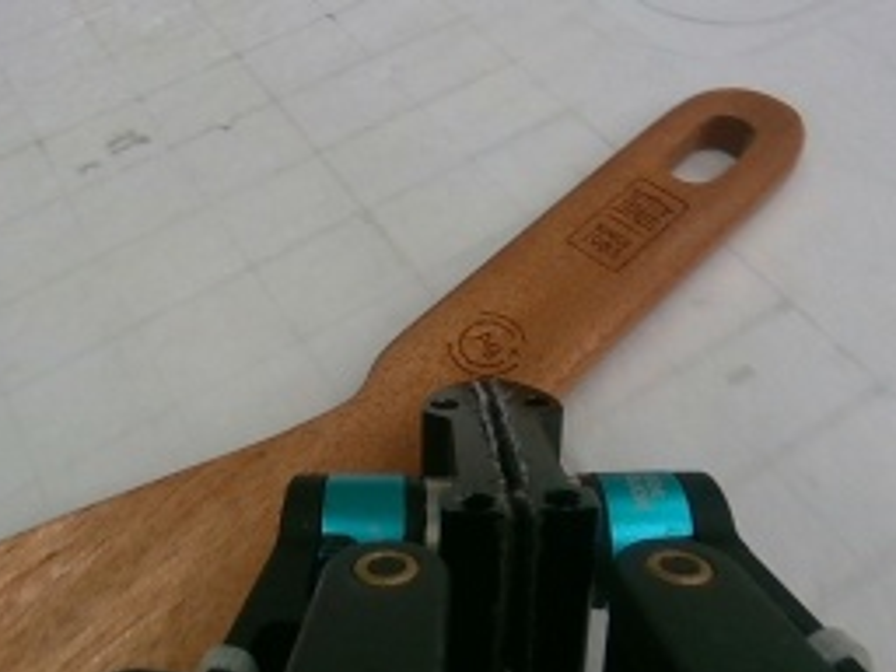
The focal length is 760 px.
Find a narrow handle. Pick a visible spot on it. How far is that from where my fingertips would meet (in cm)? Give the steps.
Where the fingertips would meet: at (465, 463), depth: about 11.2 cm
Narrow handle: at (544, 309), depth: about 10.6 cm
Ahead = object depth - fingertip depth = 10.6 - 11.2 = -0.6 cm
Right of the fingertips: about 1.1 cm
Down from the fingertips: about -2.2 cm
Distance = sqrt(ahead^2 + right^2 + down^2) = sqrt((-0.6)^2 + 1.1^2 + (-2.2)^2) = 2.5 cm
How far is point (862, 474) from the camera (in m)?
0.109
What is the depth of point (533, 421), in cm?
8.4
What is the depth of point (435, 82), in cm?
15.8
